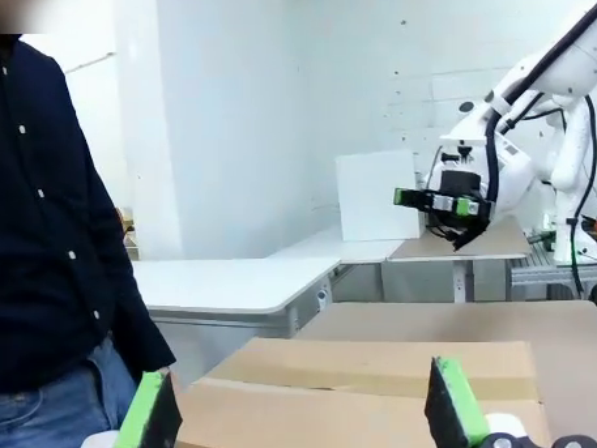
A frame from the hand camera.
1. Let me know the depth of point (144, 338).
0.679 m
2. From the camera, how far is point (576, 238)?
1.527 m
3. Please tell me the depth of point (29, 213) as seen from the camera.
0.475 m
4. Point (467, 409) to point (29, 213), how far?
0.507 m
